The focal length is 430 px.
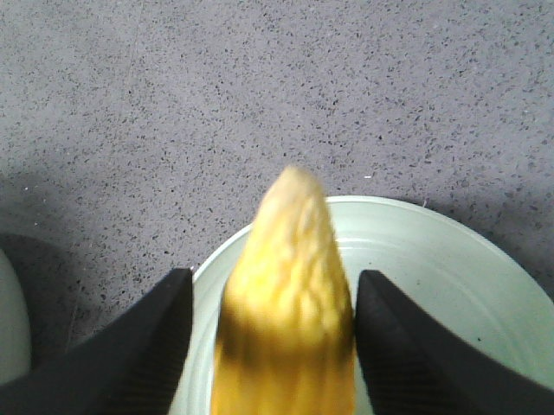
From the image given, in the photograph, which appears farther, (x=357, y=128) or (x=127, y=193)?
(x=127, y=193)

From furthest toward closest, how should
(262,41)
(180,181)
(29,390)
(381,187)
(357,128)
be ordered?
(262,41) → (180,181) → (357,128) → (381,187) → (29,390)

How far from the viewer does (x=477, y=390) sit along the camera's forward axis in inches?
2.56

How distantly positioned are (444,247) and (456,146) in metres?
0.071

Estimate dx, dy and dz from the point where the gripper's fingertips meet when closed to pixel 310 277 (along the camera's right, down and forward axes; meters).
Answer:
(0.008, -0.010, -0.014)

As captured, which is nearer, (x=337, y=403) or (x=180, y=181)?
(x=337, y=403)

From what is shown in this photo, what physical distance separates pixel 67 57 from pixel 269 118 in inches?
8.44

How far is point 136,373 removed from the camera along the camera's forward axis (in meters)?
0.072

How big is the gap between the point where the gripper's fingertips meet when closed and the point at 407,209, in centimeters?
11.9

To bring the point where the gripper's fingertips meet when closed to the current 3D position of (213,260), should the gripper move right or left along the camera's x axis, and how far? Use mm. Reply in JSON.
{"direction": "left", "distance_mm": 35}

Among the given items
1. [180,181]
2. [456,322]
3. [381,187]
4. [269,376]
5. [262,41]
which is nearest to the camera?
[269,376]

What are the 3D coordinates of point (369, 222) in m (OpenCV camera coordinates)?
(0.049, 0.014, 0.225)

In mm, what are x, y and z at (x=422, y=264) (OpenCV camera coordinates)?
(73, 34, 214)

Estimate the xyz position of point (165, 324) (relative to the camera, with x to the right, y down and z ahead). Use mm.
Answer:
(-23, 27, 90)

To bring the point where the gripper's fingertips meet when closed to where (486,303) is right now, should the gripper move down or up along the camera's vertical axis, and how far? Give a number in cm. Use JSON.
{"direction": "down", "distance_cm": 2.0}

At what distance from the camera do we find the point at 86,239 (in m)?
0.306

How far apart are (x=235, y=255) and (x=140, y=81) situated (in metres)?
0.190

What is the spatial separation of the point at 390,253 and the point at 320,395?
0.419 feet

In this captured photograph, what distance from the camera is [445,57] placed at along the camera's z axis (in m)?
0.274

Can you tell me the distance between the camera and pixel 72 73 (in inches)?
14.81

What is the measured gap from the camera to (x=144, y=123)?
0.332 m

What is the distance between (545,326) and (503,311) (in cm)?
1.7

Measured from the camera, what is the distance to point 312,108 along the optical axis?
290mm

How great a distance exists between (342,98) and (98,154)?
19.0 cm

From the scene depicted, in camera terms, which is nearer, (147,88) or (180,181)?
(180,181)

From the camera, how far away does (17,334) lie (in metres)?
0.243

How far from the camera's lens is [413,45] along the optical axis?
0.932 feet
